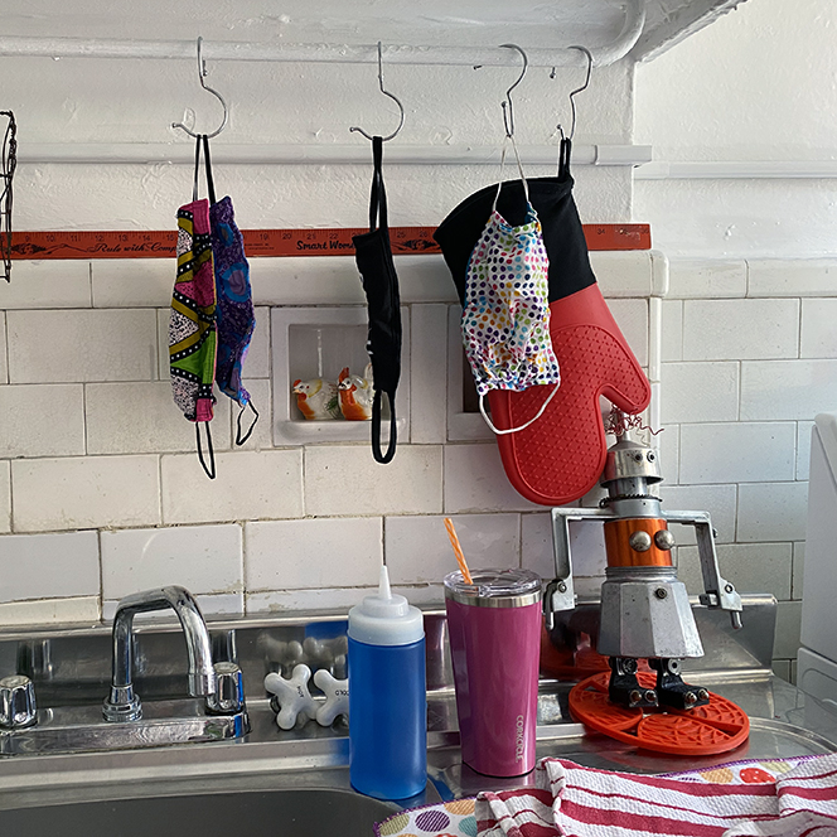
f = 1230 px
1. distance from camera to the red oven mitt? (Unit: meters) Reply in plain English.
It's roughly 1.30m from the lens.
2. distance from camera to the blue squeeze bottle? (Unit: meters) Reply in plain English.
It's roughly 1.11m from the lens.
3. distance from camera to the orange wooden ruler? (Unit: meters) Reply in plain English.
It's roughly 1.34m from the lens.
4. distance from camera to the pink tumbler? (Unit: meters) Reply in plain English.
It's roughly 1.14m from the lens.
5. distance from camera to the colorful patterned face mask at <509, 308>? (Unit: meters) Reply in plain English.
It's roughly 1.25m from the lens.
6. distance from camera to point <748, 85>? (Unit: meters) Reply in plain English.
It's roughly 1.47m from the lens.
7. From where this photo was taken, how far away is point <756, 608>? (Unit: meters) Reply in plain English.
The depth is 1.36m.
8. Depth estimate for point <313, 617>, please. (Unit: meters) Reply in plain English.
Looks like 1.32m.
